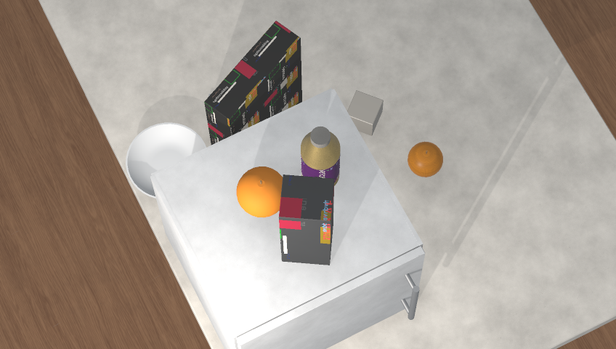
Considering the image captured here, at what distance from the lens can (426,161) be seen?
2804 millimetres

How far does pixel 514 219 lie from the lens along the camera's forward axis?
9.259 feet

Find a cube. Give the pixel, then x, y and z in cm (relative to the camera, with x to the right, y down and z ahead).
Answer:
(365, 112), at (10.2, -10.9, 284.3)

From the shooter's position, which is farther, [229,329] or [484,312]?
[484,312]

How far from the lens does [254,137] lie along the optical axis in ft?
8.49

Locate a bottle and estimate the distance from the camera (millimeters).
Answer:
(320,154), 2436 millimeters

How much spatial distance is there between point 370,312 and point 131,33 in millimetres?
710

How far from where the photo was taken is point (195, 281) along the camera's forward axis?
2.66 m

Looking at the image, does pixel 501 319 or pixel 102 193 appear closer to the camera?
pixel 501 319

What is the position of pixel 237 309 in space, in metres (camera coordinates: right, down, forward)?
(-0.109, 0.207, 2.482)

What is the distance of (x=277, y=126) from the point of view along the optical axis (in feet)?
8.51

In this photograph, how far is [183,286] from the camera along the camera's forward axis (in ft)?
9.13

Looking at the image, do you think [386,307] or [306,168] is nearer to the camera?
[306,168]

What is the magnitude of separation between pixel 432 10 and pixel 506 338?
633 millimetres

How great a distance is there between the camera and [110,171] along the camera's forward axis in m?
3.80

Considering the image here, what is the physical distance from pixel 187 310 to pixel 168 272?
0.340 ft

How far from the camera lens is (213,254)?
2.52 metres

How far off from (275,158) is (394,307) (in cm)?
34.8

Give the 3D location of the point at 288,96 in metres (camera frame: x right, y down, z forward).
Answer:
(-0.033, -0.134, 2.773)
